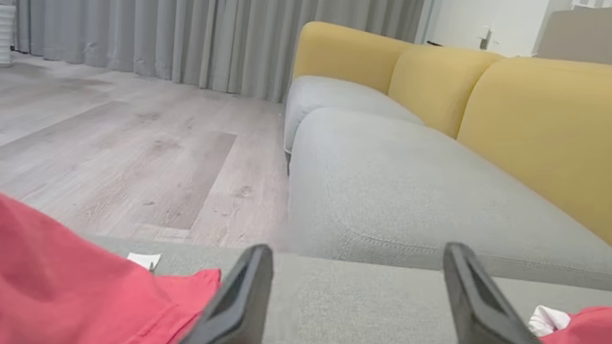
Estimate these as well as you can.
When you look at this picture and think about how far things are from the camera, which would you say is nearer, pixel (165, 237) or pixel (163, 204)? pixel (165, 237)
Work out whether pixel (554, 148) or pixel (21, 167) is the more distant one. pixel (21, 167)
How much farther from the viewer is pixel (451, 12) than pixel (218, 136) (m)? 0.57 m
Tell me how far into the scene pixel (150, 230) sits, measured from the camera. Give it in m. 1.21 m
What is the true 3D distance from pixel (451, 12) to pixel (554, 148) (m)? 2.09 m
